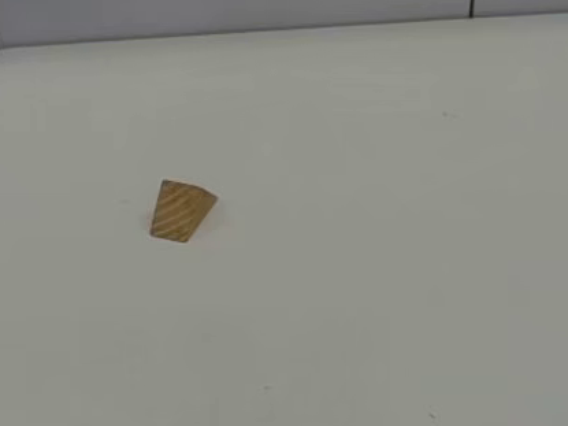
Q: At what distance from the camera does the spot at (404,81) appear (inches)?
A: 26.4
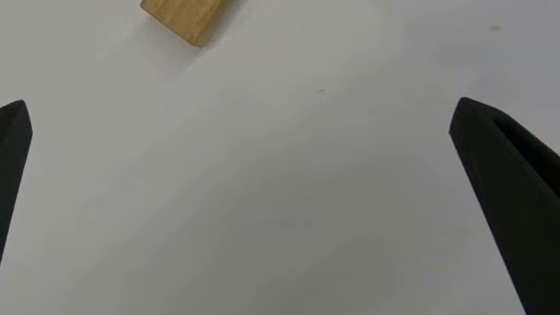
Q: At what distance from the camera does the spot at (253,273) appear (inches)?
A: 11.0
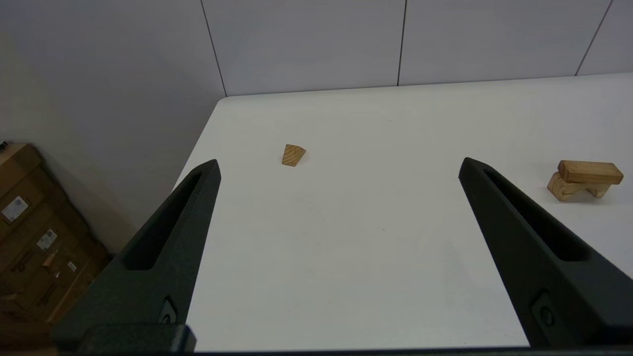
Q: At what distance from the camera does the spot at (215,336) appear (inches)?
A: 12.6
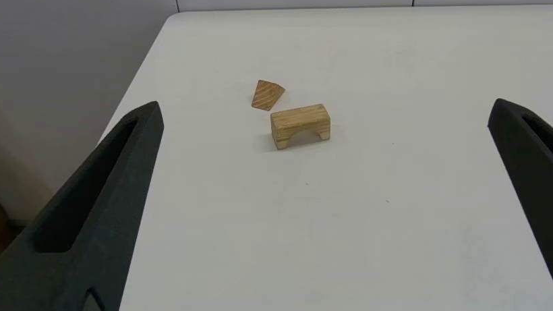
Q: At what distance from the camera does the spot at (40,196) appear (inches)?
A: 46.0
